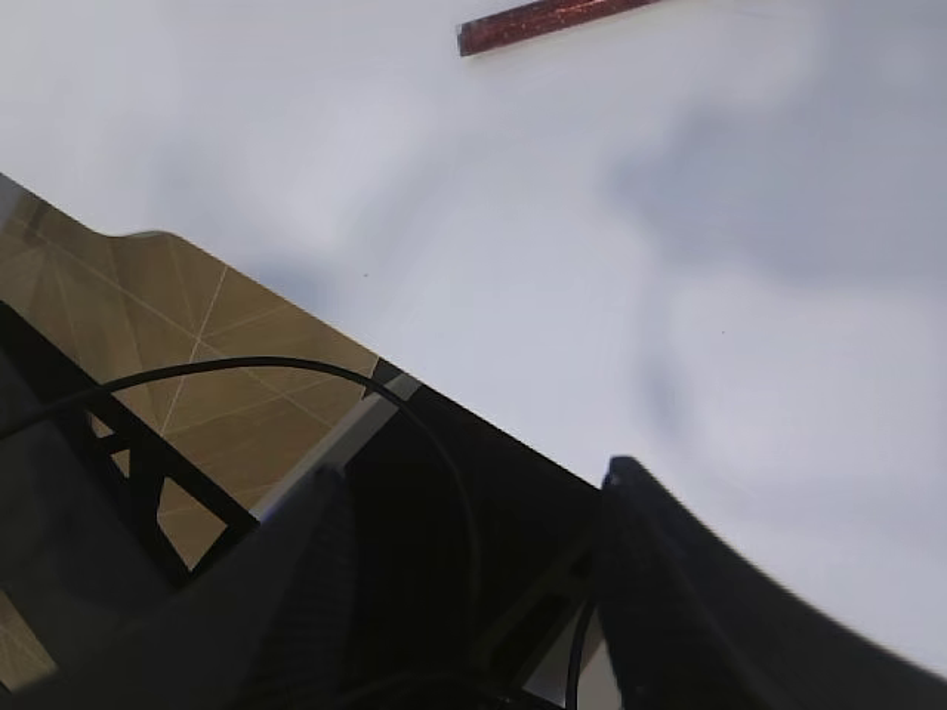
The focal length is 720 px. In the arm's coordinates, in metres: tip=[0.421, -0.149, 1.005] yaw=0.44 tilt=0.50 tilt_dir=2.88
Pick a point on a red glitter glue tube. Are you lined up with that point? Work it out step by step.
Red glitter glue tube: pixel (530, 21)
Spot straight below the gripper: (647, 332)
Error right in the image ≈ -0.056 m
Error up in the image ≈ 0.138 m
Image right, in the arm's axes = (cos(yaw), sin(yaw)) = (cos(0.44), sin(0.44)) = (0.905, 0.426)
Image up, in the arm's axes = (-sin(yaw), cos(yaw)) = (-0.426, 0.905)
Move = error right · image right + error up · image up = -0.056 · (0.905, 0.426) + 0.138 · (-0.426, 0.905) = (-0.109, 0.101) m
Goal = tip + move = (0.421, -0.149) + (-0.109, 0.101) = (0.312, -0.048) m
Distance to move = √((-0.109)² + 0.101²) = 0.149 m
Lined up (within 0.02 m)? 0.149 ≥ 0.02, so no
